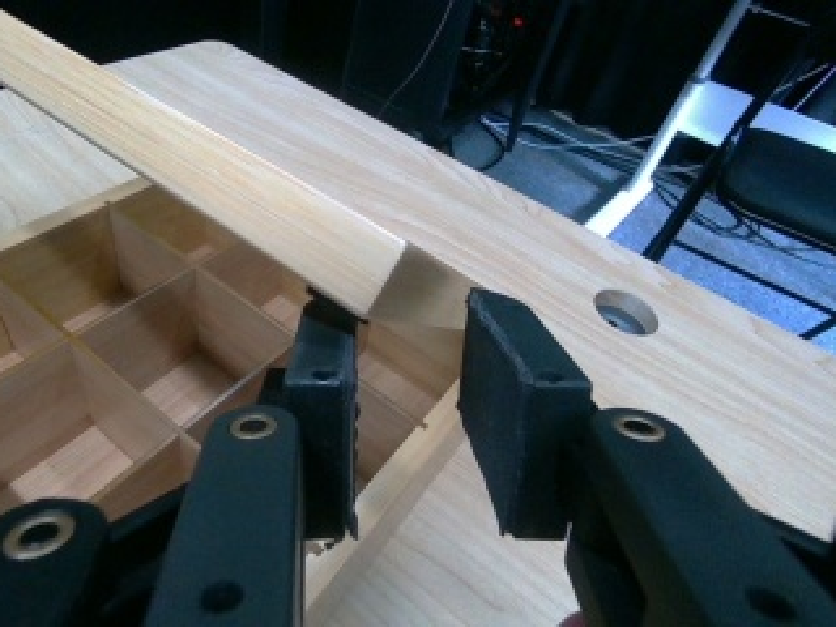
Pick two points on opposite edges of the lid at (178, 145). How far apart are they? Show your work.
Real size ≈ 1.2 cm
Endpoints: (156, 183), (192, 122)
Size in the image = √((192 - 156)² + (183 - 122)²) = 71 px
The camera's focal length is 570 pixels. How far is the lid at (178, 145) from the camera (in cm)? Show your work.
Depth = focal length × real size / size in the image = 570 × 1.2 / 71 = 9.6 cm
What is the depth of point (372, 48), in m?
1.552
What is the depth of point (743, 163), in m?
1.048
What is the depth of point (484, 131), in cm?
201.5
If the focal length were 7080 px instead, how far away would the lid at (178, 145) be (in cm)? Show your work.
Depth = focal length × real size / size in the image = 7080 × 1.2 / 71 = 119.7 cm
